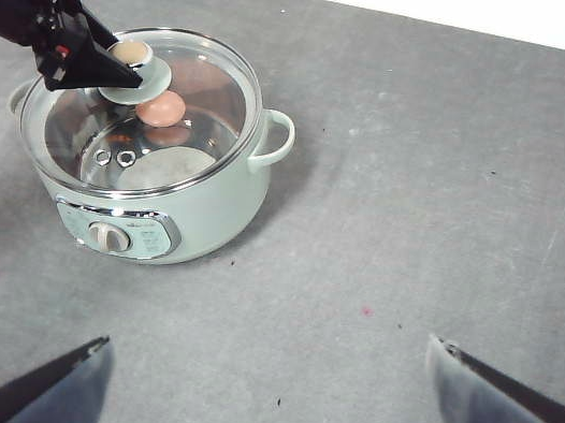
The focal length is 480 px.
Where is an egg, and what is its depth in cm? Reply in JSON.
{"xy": [162, 112], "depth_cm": 54.8}
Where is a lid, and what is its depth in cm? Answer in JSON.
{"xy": [86, 140], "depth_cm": 54.7}
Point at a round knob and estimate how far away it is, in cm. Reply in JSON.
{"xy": [113, 241], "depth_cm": 46.5}
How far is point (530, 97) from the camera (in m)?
0.671
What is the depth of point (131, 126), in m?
0.568
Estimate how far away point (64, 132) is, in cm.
51.5
